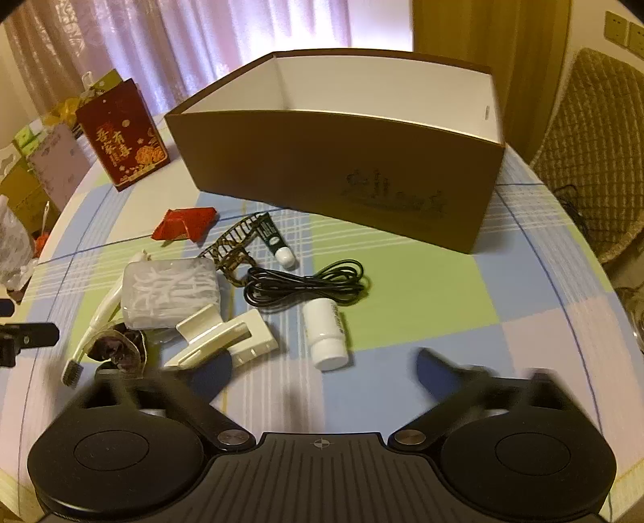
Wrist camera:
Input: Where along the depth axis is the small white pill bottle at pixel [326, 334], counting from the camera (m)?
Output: 0.202 m.
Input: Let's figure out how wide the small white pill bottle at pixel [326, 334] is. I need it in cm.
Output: 2.7 cm.
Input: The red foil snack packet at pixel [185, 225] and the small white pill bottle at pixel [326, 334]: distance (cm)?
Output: 19.8 cm.
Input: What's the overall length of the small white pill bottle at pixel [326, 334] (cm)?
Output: 5.3 cm.
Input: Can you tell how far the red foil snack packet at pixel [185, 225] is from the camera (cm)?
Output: 29.4 cm.
